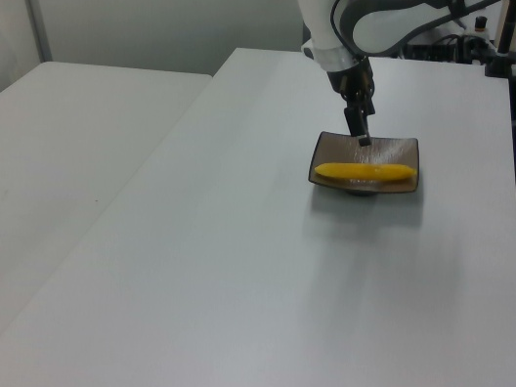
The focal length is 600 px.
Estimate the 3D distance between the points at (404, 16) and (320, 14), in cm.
15.5
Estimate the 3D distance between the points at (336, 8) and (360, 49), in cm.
10.3
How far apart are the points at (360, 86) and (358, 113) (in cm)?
4.9
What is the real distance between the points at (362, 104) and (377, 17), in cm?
25.0
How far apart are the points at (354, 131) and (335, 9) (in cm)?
23.2
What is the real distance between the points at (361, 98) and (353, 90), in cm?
3.3
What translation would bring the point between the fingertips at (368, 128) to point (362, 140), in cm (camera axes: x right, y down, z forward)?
-2.6, 2.8, -4.7
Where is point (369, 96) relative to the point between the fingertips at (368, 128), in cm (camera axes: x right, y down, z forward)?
-0.1, -6.1, -1.2
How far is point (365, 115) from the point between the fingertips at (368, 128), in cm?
7.7
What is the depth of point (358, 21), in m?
0.874
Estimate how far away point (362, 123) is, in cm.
107.3
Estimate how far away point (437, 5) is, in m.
0.837
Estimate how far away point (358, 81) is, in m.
1.055
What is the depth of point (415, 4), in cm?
84.2
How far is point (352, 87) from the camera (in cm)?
106.3
